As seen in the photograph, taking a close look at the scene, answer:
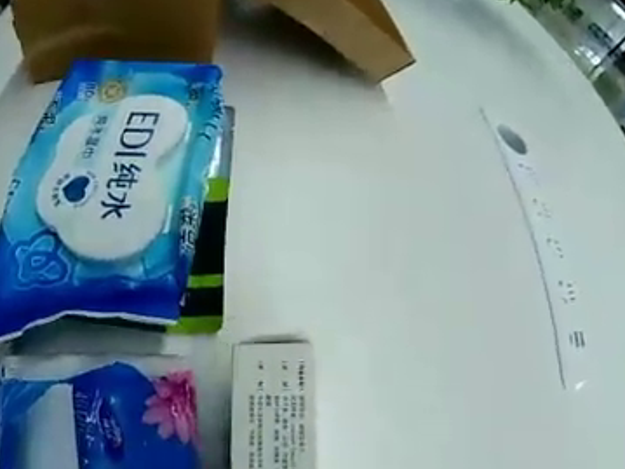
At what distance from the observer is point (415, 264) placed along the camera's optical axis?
0.753 feet

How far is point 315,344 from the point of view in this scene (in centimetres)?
18.5

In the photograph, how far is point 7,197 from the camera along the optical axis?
0.478ft

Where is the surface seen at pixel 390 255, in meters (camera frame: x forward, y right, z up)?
(0.227, 0.049, -0.012)

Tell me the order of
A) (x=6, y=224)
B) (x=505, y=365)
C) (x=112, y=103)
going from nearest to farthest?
1. (x=6, y=224)
2. (x=112, y=103)
3. (x=505, y=365)

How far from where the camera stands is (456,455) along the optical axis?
0.578 feet

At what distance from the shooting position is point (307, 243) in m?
0.213

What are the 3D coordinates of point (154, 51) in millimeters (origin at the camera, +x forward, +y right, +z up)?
(242, -112, 149)

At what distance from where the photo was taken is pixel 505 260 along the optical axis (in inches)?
10.29

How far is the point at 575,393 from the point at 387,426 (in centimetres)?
19.0

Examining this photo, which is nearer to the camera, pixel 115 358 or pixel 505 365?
pixel 115 358

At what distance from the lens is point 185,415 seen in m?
0.118

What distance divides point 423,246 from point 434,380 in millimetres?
88

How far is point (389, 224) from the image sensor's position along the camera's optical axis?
23.8 centimetres

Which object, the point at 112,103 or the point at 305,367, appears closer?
the point at 305,367

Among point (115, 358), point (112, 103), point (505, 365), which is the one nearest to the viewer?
point (115, 358)

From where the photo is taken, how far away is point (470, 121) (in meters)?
0.342

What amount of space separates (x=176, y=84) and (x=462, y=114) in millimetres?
270

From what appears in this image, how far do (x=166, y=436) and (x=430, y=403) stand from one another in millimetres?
148

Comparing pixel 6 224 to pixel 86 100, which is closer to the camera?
pixel 6 224

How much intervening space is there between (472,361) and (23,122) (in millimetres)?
355

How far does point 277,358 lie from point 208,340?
0.227 ft

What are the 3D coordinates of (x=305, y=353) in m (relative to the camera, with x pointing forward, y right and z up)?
(0.116, -0.002, -0.039)
